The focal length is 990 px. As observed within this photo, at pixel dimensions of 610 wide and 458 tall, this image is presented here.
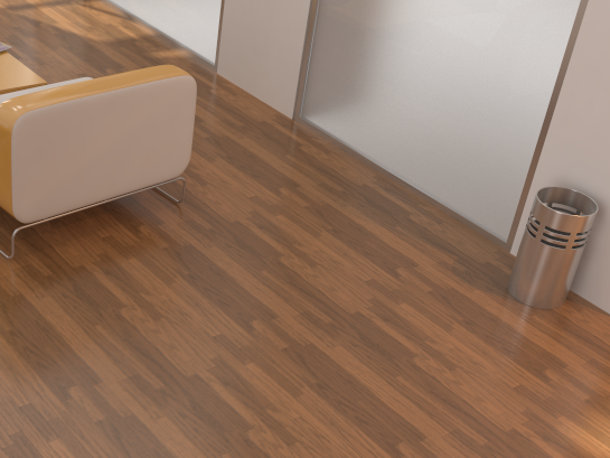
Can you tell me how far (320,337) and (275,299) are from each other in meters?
0.28

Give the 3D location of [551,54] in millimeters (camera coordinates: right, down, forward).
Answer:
(1008, -715, 4218)

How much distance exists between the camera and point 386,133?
5036 millimetres

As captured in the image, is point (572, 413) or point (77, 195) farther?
point (77, 195)

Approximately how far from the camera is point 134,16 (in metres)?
6.52

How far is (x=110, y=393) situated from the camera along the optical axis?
3331 mm

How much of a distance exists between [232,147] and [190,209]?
0.72 meters

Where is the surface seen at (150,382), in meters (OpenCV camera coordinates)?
(-0.54, 0.53, 3.41)

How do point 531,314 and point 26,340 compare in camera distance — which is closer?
point 26,340

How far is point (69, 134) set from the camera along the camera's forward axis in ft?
12.5

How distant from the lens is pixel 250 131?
5319 mm

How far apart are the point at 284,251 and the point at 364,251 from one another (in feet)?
1.19

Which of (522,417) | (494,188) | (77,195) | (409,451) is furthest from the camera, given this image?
(494,188)

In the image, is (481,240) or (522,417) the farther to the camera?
(481,240)

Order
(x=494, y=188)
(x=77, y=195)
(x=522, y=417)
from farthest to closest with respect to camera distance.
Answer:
(x=494, y=188) → (x=77, y=195) → (x=522, y=417)

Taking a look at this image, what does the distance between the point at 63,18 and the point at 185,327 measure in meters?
3.37

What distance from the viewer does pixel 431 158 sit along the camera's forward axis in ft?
15.9

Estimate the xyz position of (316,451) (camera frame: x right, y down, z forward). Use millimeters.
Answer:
(37, 733, 3242)

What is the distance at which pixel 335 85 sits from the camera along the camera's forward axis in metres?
5.24

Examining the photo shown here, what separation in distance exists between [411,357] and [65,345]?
1294 millimetres

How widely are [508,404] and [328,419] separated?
692mm

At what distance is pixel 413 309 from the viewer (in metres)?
4.07

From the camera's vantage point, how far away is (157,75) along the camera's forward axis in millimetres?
4076
